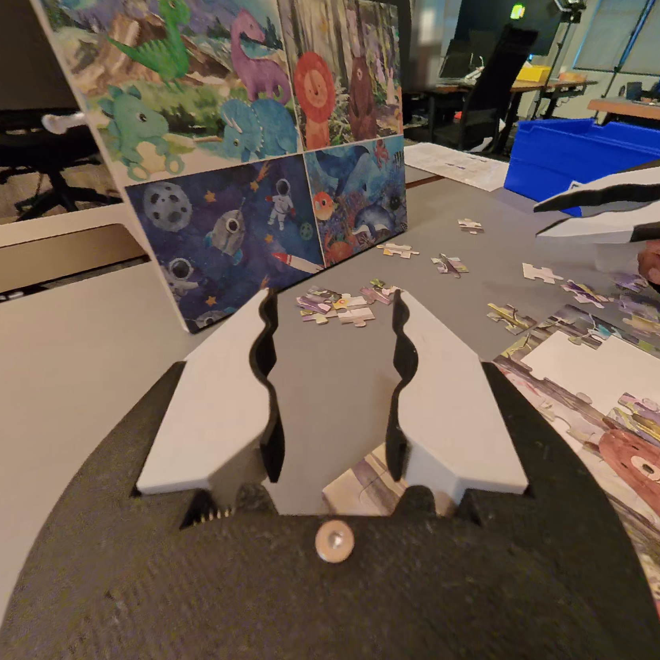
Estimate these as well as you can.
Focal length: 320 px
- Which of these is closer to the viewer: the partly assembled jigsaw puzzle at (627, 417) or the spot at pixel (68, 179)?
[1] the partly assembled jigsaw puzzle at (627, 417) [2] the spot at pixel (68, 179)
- [1]
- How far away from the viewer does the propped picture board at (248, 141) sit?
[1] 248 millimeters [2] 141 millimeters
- [1]
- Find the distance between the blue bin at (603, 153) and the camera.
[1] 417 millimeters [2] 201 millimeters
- [1]
